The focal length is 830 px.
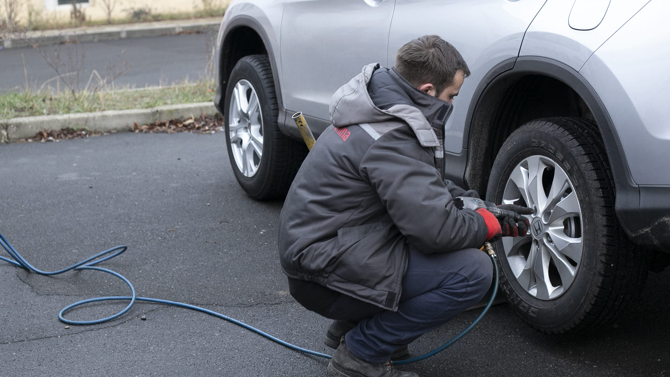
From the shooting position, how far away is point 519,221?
274 centimetres

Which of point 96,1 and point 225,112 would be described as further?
point 96,1

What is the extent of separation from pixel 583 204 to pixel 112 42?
13429mm

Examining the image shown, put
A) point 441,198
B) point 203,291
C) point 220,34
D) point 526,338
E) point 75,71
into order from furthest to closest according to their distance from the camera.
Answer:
point 75,71 > point 220,34 > point 203,291 > point 526,338 > point 441,198

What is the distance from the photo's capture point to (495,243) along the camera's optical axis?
3.24m

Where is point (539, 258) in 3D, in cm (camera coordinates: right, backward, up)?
(73, -296, -25)

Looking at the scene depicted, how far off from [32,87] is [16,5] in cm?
333

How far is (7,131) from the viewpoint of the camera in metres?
7.07

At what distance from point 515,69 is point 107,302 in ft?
6.57

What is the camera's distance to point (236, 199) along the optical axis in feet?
17.0

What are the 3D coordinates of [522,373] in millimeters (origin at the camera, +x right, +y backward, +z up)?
(649, -2852, -640)

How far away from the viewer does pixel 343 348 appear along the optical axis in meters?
2.84

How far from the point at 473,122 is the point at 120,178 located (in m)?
3.27

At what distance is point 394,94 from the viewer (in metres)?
2.58

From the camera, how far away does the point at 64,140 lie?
23.4 ft

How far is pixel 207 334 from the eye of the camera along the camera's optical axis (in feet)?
10.8

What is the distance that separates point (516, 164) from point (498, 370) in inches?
29.2

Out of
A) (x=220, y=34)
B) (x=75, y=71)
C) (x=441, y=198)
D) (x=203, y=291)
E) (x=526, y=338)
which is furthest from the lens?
(x=75, y=71)

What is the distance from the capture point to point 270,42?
15.3ft

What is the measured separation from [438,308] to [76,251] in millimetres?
2334

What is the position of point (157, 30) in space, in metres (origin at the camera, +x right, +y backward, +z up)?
(-3.42, -15.97, 3.05)

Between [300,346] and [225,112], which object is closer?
[300,346]

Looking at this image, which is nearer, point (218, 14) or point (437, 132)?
point (437, 132)
